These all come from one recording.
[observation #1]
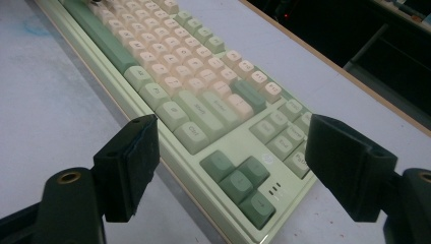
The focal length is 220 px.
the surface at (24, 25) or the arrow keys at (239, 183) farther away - the surface at (24, 25)
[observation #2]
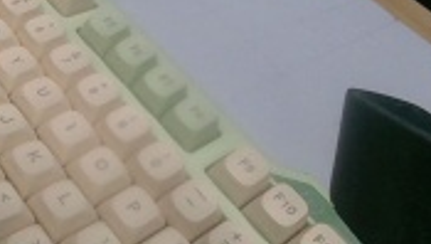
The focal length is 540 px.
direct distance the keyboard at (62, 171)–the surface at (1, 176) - 0.021 m
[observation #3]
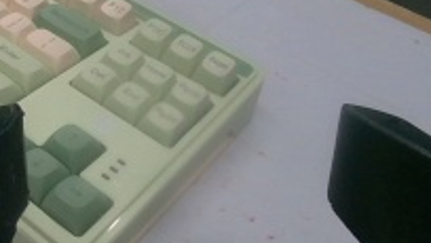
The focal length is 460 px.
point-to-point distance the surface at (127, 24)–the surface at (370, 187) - 0.181 m
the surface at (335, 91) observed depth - 0.321 m
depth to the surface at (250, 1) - 0.390 m
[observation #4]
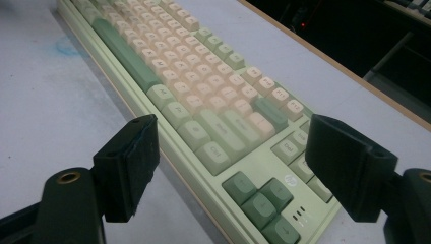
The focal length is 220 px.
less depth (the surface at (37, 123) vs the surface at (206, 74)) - the surface at (37, 123)
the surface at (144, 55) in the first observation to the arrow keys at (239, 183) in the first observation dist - 0.140 m
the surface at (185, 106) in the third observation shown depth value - 0.207 m
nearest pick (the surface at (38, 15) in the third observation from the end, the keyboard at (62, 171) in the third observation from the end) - the keyboard at (62, 171) in the third observation from the end
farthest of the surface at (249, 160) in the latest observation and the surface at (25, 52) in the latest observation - the surface at (25, 52) in the latest observation
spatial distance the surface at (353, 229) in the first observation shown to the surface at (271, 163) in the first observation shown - 0.098 m
